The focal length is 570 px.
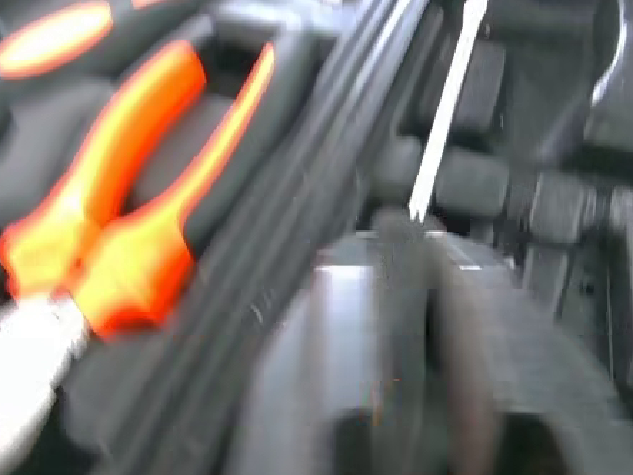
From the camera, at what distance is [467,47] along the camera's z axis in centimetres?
18.3

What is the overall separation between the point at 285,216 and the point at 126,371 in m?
0.046

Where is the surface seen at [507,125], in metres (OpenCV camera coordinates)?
(0.059, -0.035, 0.168)

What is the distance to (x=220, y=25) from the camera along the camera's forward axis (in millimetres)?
187

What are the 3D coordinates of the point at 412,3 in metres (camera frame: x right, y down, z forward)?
(0.032, -0.079, 0.186)

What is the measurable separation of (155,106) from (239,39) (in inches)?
1.58

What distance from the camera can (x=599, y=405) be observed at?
0.193 feet

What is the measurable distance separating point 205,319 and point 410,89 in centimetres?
9.4

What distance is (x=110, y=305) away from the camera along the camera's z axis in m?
0.120

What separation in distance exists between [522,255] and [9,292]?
117 millimetres

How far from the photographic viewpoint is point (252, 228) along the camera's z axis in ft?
0.420

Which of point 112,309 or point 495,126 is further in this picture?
point 495,126

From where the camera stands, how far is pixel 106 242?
0.127 m

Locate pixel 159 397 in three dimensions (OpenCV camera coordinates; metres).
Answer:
(-0.029, 0.029, 0.106)

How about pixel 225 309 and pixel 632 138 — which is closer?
pixel 225 309

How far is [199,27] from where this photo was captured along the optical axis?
0.185 m

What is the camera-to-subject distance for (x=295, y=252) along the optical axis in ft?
0.408

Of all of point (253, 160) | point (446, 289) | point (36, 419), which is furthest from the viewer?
point (253, 160)

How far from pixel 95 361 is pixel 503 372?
85mm

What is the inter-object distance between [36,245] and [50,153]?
0.110ft

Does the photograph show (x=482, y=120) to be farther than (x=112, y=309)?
Yes

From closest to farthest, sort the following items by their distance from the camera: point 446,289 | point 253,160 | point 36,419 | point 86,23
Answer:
1. point 446,289
2. point 36,419
3. point 253,160
4. point 86,23

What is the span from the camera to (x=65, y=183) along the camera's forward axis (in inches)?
5.78
